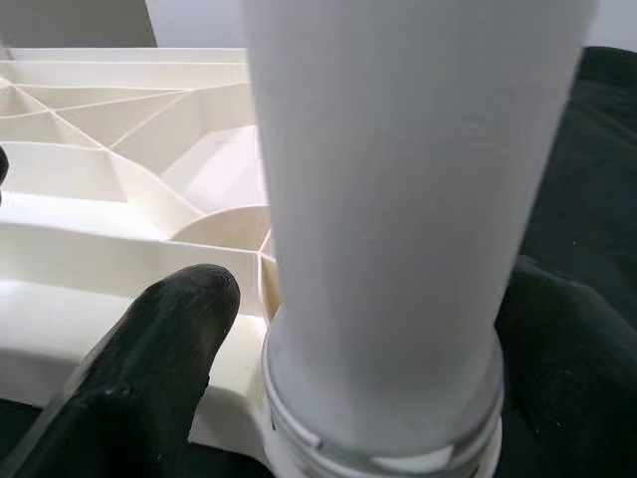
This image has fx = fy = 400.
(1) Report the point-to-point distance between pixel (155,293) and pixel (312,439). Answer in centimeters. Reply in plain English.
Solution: The segment joining pixel (155,293) and pixel (312,439) has a length of 3.8 centimeters.
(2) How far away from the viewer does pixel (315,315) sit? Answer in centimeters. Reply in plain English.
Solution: From the look of it, pixel (315,315) is 6.0 centimeters from the camera.
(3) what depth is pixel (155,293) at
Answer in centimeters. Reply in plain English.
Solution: In camera coordinates, pixel (155,293) has a depth of 7.3 centimeters.
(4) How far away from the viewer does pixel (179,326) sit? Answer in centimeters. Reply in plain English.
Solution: Pixel (179,326) appears at a camera distance of 6.8 centimeters.
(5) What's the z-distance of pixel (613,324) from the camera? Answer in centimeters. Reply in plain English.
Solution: The range from the camera to pixel (613,324) is 6.4 centimeters.
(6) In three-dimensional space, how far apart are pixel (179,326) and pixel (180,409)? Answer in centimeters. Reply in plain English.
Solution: Taking depth into account, pixel (179,326) and pixel (180,409) are 1.3 centimeters apart.
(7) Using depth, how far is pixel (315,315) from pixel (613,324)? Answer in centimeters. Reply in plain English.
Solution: A string stretched from pixel (315,315) to pixel (613,324) would measure 4.8 centimeters.
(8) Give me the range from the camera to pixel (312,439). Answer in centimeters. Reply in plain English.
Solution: Pixel (312,439) has a depth from the camera of 6.9 centimeters.
